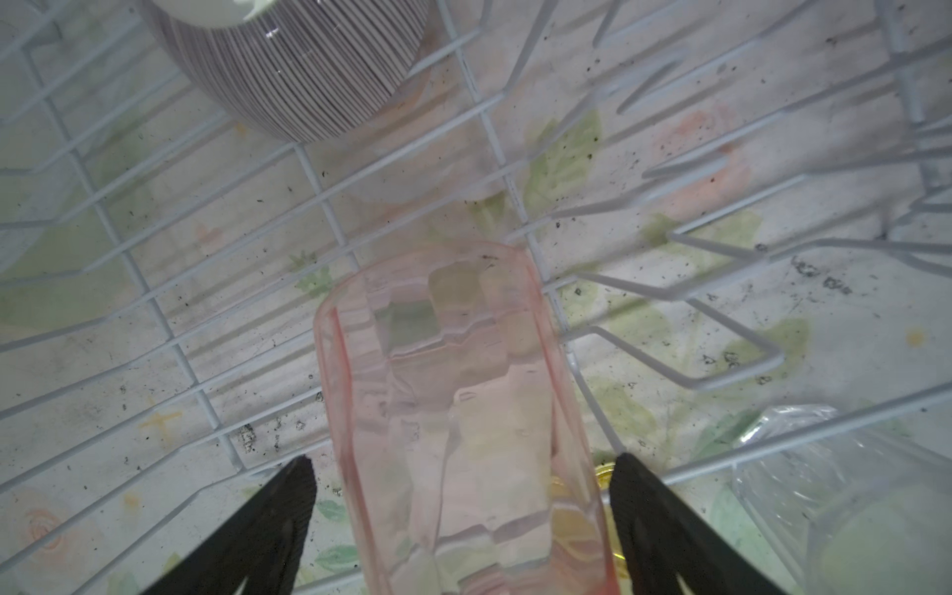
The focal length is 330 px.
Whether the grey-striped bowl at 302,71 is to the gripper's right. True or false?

false

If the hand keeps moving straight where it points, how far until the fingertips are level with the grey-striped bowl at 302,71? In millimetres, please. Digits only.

69

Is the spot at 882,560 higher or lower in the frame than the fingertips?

lower

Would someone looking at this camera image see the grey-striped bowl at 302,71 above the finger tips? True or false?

true

